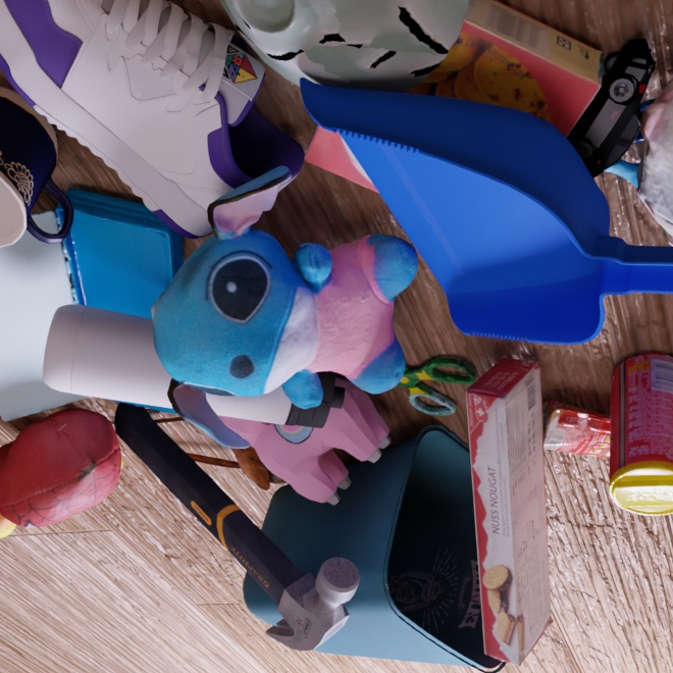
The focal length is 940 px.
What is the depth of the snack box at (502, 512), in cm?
82.3
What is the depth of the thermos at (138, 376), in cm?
75.8
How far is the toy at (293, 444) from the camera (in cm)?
85.5
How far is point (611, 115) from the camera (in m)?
0.552
